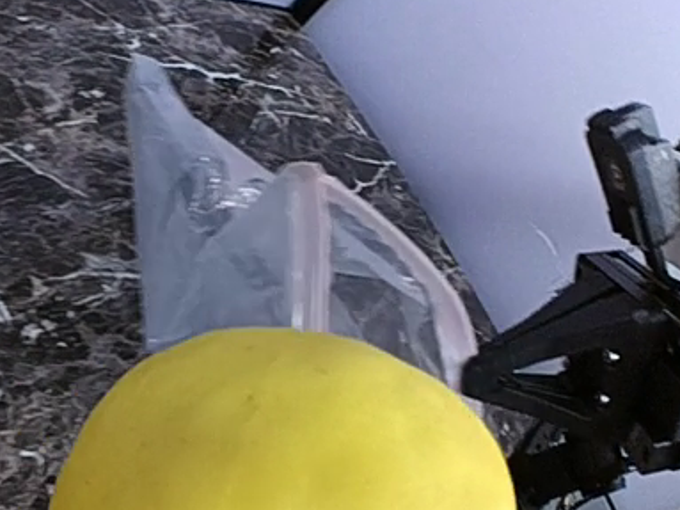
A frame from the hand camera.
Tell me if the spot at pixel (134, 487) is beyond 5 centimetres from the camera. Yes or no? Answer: yes
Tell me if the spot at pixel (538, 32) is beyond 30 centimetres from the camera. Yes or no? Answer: yes
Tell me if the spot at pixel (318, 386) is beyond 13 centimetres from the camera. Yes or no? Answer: no
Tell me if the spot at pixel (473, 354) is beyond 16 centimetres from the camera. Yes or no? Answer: yes
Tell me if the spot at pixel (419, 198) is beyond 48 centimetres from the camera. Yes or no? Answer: yes
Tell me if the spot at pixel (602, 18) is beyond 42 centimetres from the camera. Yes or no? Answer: yes
